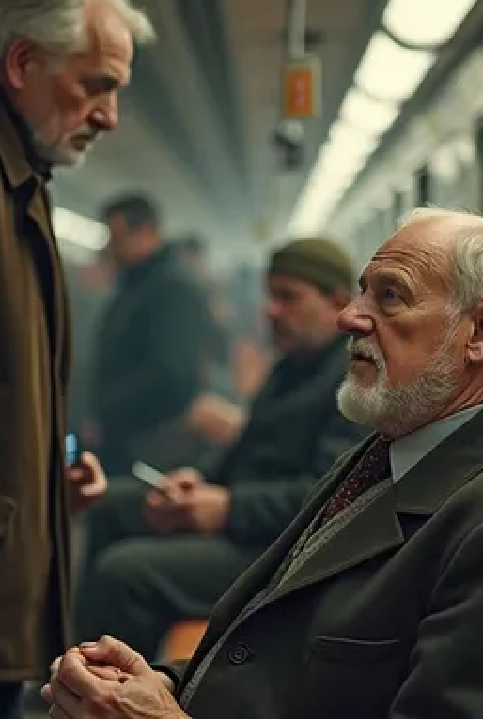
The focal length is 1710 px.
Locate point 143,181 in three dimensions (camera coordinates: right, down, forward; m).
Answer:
(-0.98, -1.78, 17.24)

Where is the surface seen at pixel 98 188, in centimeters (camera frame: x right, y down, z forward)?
(-153, -182, 1840)

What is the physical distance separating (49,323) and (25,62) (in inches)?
17.4

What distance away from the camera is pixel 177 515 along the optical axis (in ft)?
15.5

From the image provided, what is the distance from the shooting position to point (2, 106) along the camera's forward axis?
2.88 meters

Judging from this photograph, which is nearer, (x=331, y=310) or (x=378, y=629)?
(x=378, y=629)

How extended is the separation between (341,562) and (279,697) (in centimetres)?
19

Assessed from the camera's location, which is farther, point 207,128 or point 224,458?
point 207,128

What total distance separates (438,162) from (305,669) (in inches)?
217

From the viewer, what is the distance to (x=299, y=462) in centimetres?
466

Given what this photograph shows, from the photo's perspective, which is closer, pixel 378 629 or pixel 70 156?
pixel 378 629

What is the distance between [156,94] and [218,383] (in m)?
1.83

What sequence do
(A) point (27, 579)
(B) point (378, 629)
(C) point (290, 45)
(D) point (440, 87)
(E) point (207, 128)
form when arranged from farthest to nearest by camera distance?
(E) point (207, 128) > (D) point (440, 87) > (C) point (290, 45) > (A) point (27, 579) > (B) point (378, 629)

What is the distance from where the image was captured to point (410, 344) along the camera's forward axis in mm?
2309

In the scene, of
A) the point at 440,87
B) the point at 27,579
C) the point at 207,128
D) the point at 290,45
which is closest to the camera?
the point at 27,579

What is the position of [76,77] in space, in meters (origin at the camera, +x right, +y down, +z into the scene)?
(-0.28, -0.48, 2.93)

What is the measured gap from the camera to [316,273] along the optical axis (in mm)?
4767

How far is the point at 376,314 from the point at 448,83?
4.41 meters

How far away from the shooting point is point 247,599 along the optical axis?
7.87ft

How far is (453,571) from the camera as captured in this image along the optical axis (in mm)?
2035

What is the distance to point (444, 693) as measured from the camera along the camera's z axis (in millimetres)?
1976

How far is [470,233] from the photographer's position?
235 centimetres

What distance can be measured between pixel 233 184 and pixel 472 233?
16.1m
